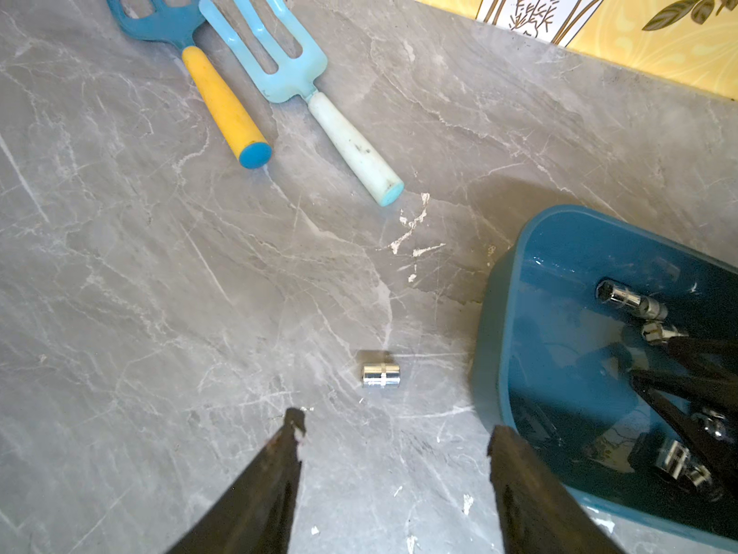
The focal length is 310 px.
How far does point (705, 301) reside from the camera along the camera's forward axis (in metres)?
0.23

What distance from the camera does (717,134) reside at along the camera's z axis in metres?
0.34

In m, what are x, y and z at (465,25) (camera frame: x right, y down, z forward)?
(0.105, -0.255, 0.322)

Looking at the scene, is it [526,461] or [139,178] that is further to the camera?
[139,178]

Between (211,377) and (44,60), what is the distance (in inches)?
10.16

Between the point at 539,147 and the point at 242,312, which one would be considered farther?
the point at 539,147

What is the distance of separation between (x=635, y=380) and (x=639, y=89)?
1.087ft

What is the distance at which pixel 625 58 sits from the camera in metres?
0.36

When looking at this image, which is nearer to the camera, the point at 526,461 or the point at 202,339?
the point at 526,461

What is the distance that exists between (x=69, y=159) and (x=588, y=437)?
1.366 ft

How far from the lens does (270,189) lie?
0.24 meters

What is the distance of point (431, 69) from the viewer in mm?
298

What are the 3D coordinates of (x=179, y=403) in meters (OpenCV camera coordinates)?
(-0.115, 0.072, 0.200)

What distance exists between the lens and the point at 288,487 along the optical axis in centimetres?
9.3

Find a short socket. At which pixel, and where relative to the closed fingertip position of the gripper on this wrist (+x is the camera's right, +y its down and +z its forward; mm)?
(380, 375), offset (2, 13, 112)

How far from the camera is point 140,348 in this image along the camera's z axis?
20.5 cm

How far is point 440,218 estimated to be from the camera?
0.840ft

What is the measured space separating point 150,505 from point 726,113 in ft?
2.20

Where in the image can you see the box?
(502,308)
